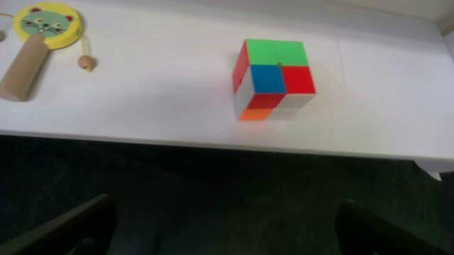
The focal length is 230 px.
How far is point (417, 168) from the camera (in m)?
0.328
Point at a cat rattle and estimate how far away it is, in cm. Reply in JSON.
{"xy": [46, 22], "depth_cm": 19.9}
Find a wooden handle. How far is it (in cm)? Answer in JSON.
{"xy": [16, 85], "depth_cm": 17.4}
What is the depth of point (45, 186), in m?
0.240
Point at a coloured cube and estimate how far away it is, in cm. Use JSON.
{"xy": [273, 83], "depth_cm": 16.7}
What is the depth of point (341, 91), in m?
0.242
